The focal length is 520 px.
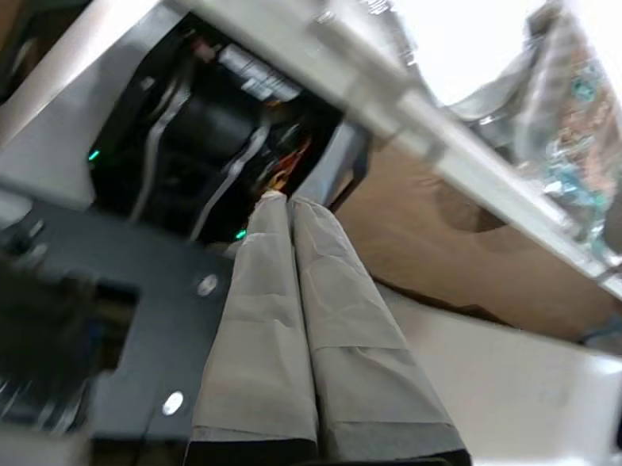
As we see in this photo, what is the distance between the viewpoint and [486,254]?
5.705 feet

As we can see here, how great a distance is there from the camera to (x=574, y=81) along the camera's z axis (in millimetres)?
599

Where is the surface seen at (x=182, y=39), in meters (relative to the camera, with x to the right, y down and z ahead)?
(-0.161, -0.243, 0.641)

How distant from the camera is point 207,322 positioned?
0.387 metres

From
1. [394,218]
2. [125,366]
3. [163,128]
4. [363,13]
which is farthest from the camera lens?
[394,218]

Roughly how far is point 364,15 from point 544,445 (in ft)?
1.370

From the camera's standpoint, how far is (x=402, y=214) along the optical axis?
1.438 metres

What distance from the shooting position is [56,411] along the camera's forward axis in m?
0.150

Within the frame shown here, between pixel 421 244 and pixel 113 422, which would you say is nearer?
pixel 113 422

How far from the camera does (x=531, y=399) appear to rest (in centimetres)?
29.9

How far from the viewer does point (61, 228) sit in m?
0.307

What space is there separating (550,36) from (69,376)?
2.023ft

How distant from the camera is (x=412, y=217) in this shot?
4.815ft

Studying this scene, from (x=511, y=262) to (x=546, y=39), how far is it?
4.348 ft

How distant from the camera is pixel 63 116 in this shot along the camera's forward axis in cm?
63.2

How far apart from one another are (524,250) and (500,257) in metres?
0.089

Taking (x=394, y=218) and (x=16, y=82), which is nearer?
(x=16, y=82)

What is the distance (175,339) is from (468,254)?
145.0cm

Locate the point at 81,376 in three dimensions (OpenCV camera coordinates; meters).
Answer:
(-0.073, 0.046, 0.157)

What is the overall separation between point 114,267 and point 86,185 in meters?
0.434

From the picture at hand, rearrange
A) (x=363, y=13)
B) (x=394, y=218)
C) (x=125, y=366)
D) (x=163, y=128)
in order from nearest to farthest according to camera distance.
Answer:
(x=125, y=366) < (x=363, y=13) < (x=163, y=128) < (x=394, y=218)

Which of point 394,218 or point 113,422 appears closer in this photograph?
point 113,422

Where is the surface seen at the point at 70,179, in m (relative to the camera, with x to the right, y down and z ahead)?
(-0.336, -0.075, 0.690)
